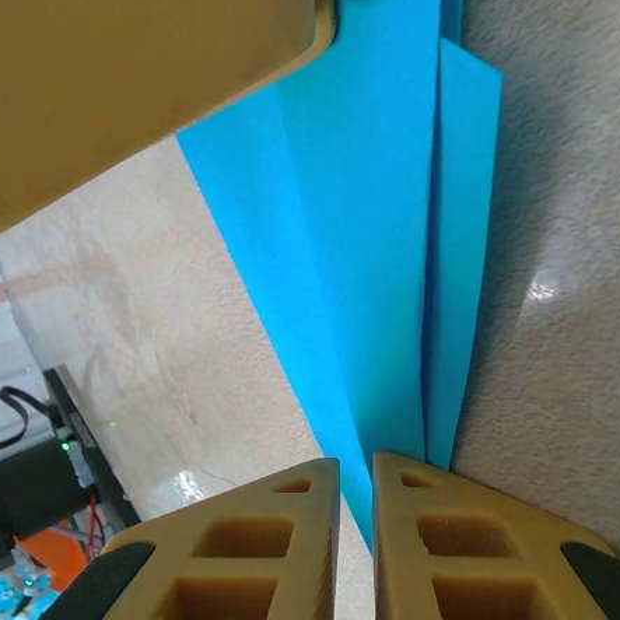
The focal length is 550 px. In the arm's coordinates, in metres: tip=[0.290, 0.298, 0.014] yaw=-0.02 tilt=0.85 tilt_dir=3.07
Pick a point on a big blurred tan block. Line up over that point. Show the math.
Big blurred tan block: at (93, 74)
Going straight down, the gripper lands at: (374, 470)
Offset right in the image ≈ 0.004 m
Offset up in the image ≈ 0.067 m
Image right, in the arm's axes = (cos(yaw), sin(yaw)) = (cos(-0.02), sin(-0.02)) = (1.000, -0.020)
Image up, in the arm's axes = (-sin(yaw), cos(yaw)) = (0.020, 1.000)
Move = offset right · image right + offset up · image up = 0.004 · (1.000, -0.020) + 0.067 · (0.020, 1.000) = (0.005, 0.067) m
New position = tip + move = (0.290, 0.298) + (0.005, 0.067) = (0.295, 0.365) m
Length of the move = √(0.005² + 0.067²) = 0.067 m
Lined up to begin with (within 0.02 m)? 0.067 ≥ 0.02, so no
